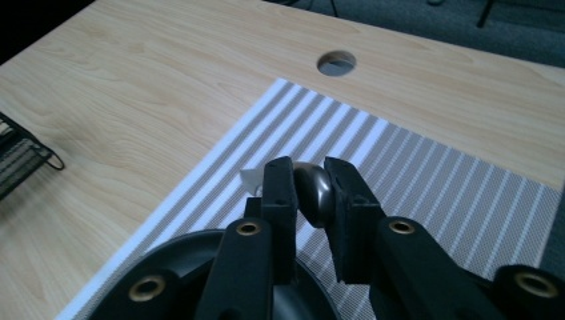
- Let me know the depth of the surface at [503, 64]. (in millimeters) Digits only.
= 322
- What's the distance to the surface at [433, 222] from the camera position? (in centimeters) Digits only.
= 24.8
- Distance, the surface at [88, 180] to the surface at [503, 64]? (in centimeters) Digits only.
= 49.4
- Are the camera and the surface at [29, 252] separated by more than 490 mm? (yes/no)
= no
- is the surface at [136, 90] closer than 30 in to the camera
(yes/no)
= yes
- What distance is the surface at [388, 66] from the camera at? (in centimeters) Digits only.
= 35.1
